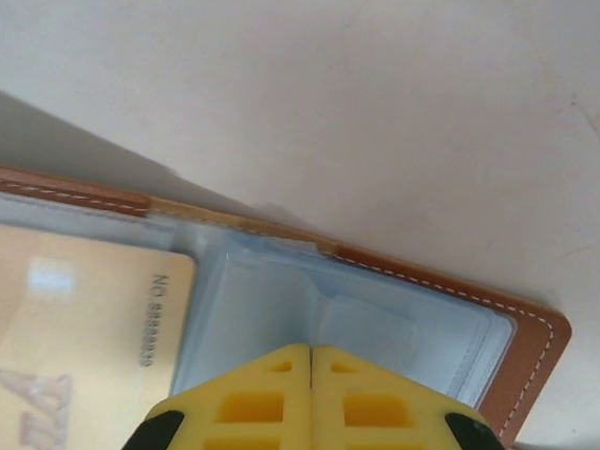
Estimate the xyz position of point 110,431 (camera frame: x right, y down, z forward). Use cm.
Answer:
(-4.7, 5.2, 10.5)

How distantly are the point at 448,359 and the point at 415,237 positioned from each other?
33 millimetres

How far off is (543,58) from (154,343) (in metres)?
0.10

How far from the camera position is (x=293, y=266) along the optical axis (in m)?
0.09

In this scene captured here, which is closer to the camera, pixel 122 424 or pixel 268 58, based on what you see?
pixel 268 58

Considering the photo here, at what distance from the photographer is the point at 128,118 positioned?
8.9cm

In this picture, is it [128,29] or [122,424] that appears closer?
[128,29]

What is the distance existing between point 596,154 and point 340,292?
0.06m

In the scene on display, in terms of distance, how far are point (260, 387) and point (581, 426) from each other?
0.302ft

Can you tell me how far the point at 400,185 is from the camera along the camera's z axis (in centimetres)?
9.1

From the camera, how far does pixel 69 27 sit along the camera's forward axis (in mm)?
84

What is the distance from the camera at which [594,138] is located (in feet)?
0.28

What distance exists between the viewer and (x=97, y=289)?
0.09m

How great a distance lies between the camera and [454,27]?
0.264 ft

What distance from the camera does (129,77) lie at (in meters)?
0.09

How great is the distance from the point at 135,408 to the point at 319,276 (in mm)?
57

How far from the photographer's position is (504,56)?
0.08 m

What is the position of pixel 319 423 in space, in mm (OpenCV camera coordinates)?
(3, 29, 61)

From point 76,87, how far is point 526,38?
0.09 m

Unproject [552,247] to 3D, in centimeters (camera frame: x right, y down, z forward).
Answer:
(5.8, 0.5, 9.3)
